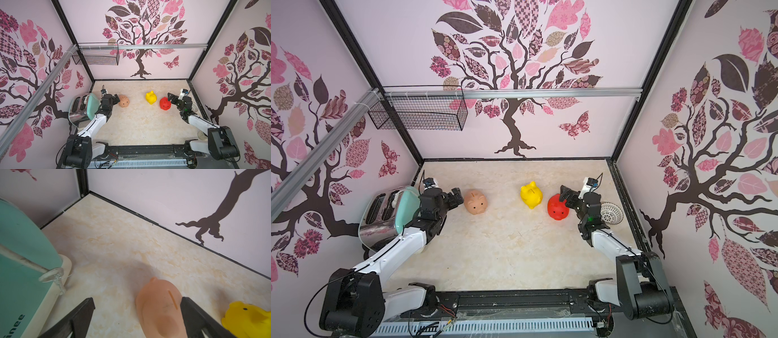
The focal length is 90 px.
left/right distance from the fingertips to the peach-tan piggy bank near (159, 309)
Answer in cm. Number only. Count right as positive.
+4
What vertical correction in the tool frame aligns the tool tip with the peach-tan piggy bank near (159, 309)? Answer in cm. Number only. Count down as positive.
+7
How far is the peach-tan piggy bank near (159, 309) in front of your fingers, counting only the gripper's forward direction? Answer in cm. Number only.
4
